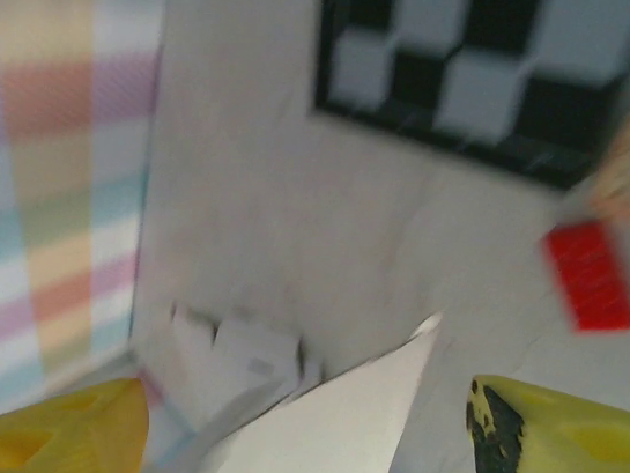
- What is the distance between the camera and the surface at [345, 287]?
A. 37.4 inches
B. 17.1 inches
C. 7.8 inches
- B
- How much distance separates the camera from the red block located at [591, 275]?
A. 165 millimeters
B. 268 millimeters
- B
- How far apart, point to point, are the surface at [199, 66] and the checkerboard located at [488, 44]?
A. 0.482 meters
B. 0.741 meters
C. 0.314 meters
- C
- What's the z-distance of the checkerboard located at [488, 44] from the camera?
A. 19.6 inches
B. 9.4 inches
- B
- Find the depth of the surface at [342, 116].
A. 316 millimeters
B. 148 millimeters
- A
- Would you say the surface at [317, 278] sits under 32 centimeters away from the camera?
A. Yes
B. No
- B
